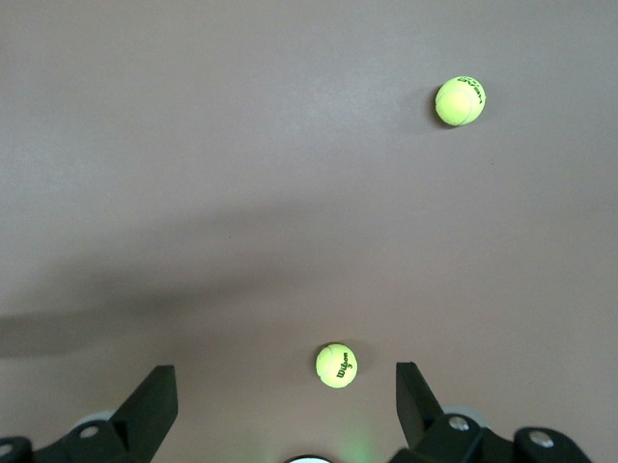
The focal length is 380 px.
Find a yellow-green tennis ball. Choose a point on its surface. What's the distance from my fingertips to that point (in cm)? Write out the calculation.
Where the fingertips would meet: at (286, 368), depth ≈ 16.4 cm
Yellow-green tennis ball: at (460, 98), depth ≈ 51.3 cm
Forward = object depth - fingertip depth = 51.3 - 16.4 = 34.9 cm
Right of the fingertips ≈ 21.6 cm
Down from the fingertips ≈ -24.5 cm
Distance = √(forward² + right² + down²) = √(34.9² + 21.6² + (-24.5)²) = 47.8 cm
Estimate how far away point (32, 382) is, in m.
0.647
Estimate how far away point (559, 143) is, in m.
0.579
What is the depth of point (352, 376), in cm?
60.8
